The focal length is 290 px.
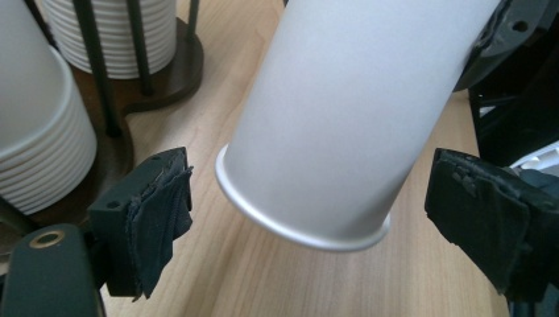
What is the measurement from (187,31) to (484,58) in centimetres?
20.9

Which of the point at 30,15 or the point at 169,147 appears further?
the point at 169,147

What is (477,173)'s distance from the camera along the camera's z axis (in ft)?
0.239

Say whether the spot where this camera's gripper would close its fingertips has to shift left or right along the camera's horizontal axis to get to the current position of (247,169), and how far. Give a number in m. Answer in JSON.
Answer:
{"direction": "left", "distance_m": 0.020}

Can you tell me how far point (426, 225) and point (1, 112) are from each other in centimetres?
25.3

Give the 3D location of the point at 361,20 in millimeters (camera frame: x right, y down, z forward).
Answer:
(20, -34, 70)

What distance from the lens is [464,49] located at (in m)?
0.075

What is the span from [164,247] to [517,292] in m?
0.084

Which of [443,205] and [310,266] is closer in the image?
[443,205]

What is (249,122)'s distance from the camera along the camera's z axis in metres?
0.093

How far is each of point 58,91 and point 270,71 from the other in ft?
0.305

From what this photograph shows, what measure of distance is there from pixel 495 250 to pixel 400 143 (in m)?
0.034

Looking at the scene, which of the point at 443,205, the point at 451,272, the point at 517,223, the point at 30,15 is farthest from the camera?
the point at 451,272

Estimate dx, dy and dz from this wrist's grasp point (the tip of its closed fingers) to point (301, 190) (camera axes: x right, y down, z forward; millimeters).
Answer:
(-3, 2, -27)

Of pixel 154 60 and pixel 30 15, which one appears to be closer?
pixel 30 15

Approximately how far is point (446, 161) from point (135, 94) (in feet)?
0.607

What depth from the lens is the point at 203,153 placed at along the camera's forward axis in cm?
19.5

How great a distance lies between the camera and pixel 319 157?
0.082 metres

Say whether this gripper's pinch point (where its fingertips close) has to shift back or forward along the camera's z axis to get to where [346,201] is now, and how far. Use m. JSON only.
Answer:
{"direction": "back", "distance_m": 0.027}

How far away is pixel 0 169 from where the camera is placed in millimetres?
105

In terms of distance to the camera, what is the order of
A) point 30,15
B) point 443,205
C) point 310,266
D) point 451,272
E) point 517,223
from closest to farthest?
point 517,223
point 443,205
point 30,15
point 310,266
point 451,272

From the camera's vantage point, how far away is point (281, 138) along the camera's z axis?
8.5 centimetres

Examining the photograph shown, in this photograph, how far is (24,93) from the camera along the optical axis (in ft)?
0.328

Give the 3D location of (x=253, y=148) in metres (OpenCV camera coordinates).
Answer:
(-0.008, -0.003, 0.091)

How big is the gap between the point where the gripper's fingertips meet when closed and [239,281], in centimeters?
8.4

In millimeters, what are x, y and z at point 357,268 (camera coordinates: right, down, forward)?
(51, 72, 187)

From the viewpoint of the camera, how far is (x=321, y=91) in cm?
7.7
